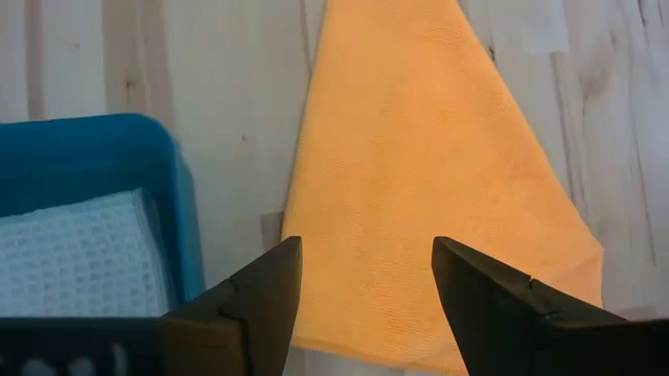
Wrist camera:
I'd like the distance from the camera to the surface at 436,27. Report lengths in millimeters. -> 260 mm
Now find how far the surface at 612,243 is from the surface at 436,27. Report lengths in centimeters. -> 22.4 cm
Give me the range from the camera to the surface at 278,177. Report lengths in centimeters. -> 23.0 cm
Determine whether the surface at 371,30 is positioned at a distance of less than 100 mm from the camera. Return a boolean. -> false
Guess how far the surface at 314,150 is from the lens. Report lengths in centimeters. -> 23.3 cm
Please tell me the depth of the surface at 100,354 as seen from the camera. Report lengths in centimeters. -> 3.6 cm
